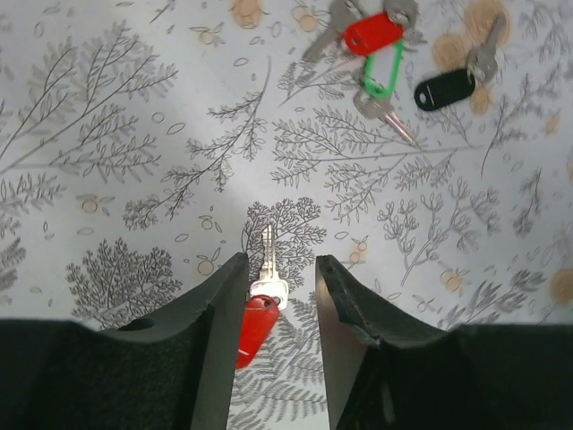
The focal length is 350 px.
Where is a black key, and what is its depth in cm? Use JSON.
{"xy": [448, 89], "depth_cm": 24.0}
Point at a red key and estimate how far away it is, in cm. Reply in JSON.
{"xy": [372, 33], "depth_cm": 22.0}
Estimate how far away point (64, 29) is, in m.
0.18
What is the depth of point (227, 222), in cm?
21.0
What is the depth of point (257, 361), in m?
0.22
